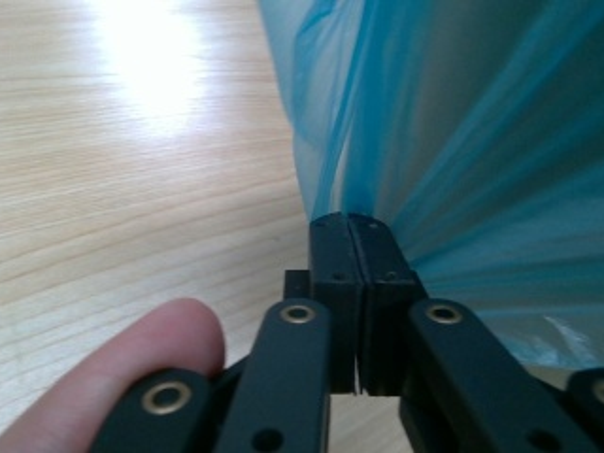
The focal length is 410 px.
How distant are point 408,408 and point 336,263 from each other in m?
0.031

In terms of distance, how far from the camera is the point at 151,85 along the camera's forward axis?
200mm

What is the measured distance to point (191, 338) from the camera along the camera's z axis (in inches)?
2.68

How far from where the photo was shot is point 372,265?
8.6cm

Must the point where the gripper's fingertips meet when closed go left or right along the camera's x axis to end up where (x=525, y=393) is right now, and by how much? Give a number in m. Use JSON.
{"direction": "right", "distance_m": 0.019}

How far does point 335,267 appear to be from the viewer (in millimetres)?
86

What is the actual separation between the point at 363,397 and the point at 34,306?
0.108 metres

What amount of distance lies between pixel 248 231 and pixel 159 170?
0.046m

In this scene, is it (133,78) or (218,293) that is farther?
(133,78)

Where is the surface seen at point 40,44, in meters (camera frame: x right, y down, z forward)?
(-0.129, -0.090, 0.203)

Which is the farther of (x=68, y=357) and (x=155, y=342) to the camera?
(x=68, y=357)

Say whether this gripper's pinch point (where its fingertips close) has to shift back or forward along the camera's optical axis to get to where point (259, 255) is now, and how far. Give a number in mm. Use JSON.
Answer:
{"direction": "forward", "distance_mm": 42}

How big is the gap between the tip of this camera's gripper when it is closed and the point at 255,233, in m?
0.056

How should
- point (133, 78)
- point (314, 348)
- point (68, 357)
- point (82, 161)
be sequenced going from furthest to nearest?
point (133, 78) → point (82, 161) → point (68, 357) → point (314, 348)

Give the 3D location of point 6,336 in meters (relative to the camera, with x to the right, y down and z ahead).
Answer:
(-0.087, 0.033, 0.122)

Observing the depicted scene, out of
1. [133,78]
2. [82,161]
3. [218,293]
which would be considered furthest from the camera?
[133,78]

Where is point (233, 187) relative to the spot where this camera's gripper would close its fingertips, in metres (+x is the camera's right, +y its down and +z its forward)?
(-0.040, -0.024, 0.058)

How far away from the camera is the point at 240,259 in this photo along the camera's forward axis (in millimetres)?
153

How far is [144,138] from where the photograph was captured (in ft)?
0.586

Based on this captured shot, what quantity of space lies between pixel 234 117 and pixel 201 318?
0.471ft

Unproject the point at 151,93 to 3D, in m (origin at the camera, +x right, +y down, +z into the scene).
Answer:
(-0.072, -0.064, 0.197)

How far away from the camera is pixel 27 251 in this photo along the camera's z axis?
5.45 inches

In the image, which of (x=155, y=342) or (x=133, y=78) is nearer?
(x=155, y=342)

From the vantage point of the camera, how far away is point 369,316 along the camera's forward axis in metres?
0.081

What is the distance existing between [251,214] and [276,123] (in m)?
0.058

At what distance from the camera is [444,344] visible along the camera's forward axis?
0.209 ft

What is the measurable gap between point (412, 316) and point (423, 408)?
1.7 cm
